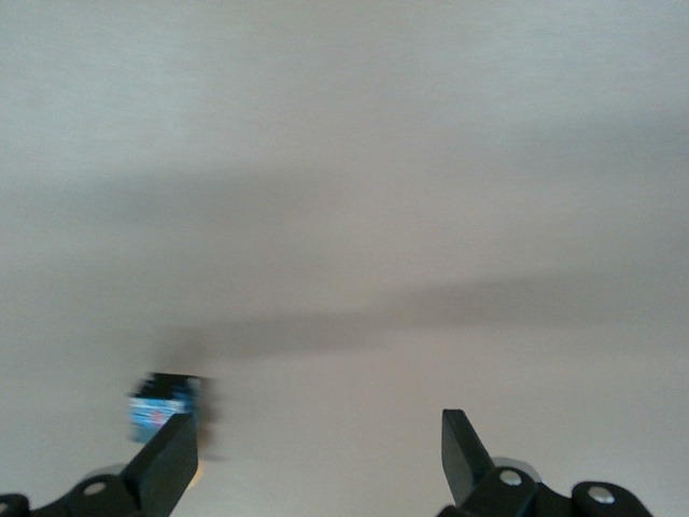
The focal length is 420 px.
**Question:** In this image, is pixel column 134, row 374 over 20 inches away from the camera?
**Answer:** No.

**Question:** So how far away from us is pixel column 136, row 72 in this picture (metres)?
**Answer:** Pixel column 136, row 72 appears at a camera distance of 0.23 metres.

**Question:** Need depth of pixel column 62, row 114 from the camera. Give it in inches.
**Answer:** Pixel column 62, row 114 sits 9 inches from the camera.

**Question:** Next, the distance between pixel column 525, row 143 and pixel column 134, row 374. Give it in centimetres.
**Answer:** The distance of pixel column 525, row 143 from pixel column 134, row 374 is about 30 centimetres.

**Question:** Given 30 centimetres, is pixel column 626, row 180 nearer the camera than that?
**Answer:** Yes.

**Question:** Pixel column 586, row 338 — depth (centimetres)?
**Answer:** In this image, the depth of pixel column 586, row 338 is roughly 27 centimetres.

